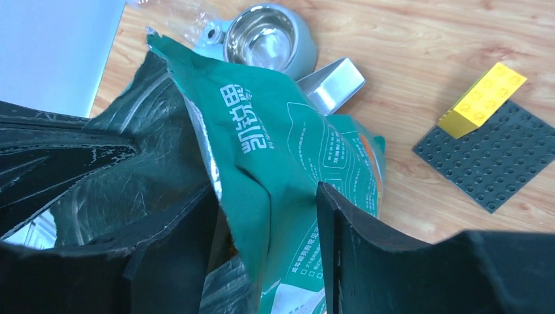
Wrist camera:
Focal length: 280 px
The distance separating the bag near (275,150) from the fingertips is 30 millimetres.
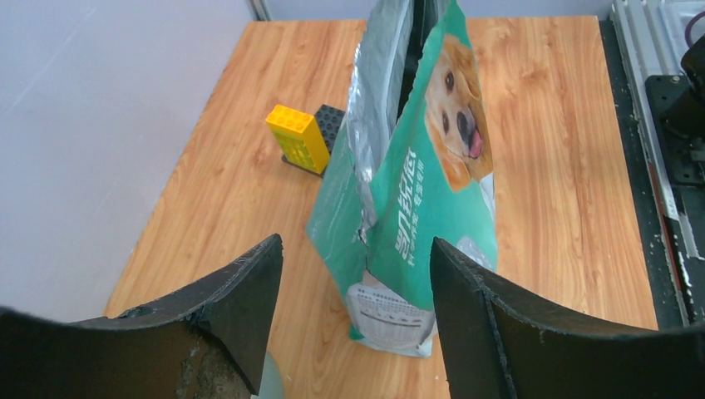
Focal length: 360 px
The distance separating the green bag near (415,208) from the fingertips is 48 millimetres.
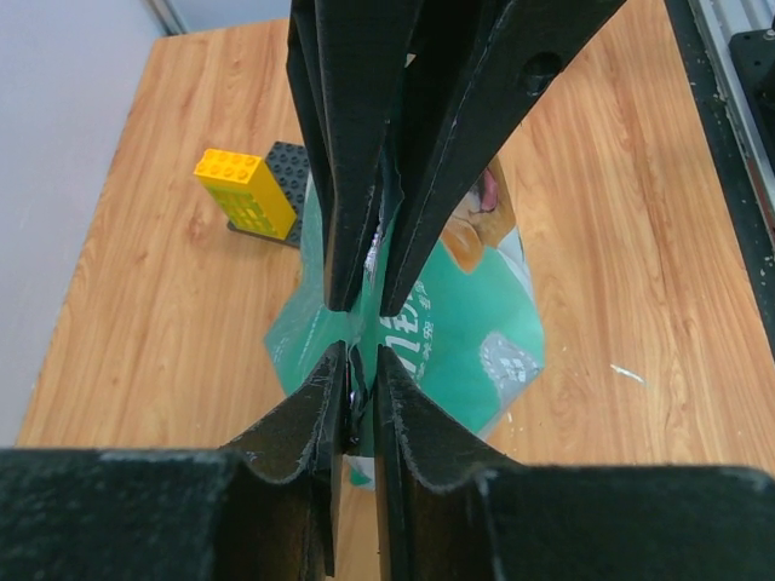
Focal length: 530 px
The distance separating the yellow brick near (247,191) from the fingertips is 377 millimetres.
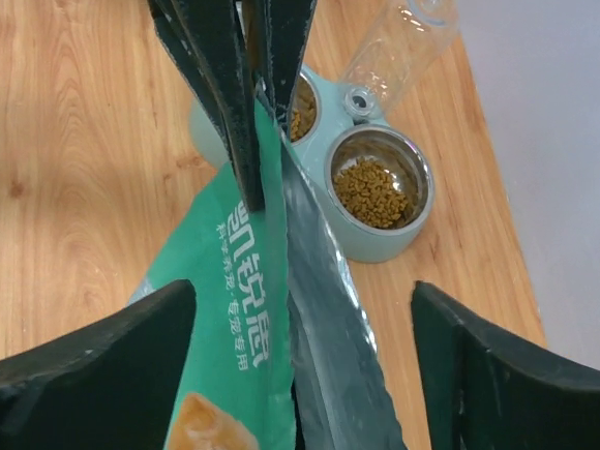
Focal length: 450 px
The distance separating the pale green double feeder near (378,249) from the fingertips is 362 millimetres.
